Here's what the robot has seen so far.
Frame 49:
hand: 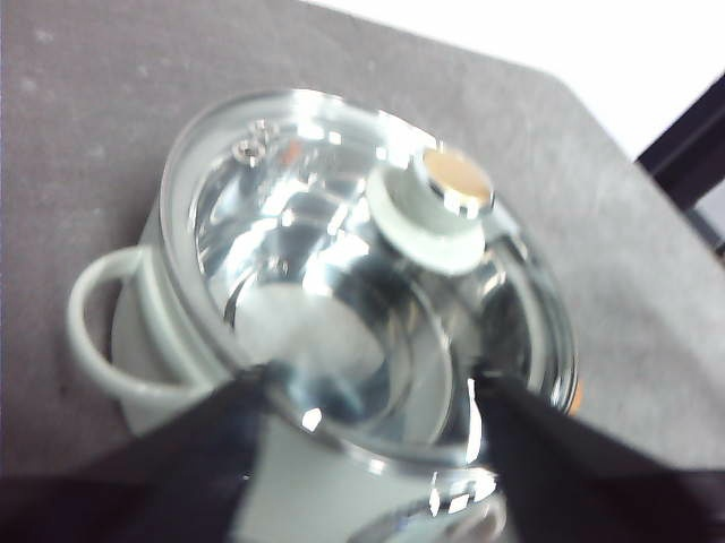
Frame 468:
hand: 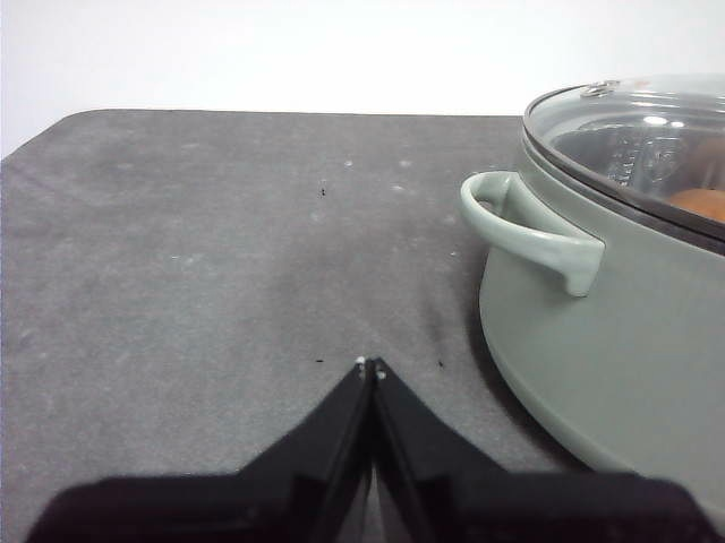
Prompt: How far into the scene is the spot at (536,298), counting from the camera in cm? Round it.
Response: I'd say 23 cm.

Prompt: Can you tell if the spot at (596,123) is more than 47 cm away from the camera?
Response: No

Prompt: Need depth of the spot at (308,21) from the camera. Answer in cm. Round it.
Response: Depth: 68 cm.

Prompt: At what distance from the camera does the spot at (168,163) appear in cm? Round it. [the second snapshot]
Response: Roughly 57 cm from the viewpoint.

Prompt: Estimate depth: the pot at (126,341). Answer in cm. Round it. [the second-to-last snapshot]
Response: 25 cm from the camera.

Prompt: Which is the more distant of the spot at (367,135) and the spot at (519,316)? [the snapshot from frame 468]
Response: Probably the spot at (367,135).

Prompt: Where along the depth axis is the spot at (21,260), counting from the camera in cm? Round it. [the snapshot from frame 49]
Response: 33 cm from the camera.

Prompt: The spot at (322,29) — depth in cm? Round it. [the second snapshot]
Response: Its depth is about 69 cm.

